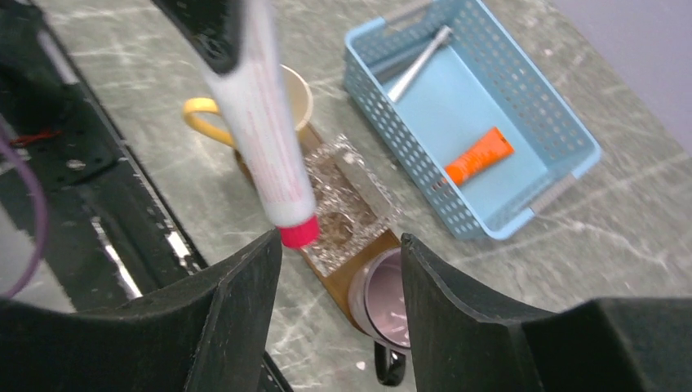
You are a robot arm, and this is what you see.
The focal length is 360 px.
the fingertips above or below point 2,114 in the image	below
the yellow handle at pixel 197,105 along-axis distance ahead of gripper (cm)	18.1
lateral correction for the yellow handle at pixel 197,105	left
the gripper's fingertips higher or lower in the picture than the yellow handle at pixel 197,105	lower
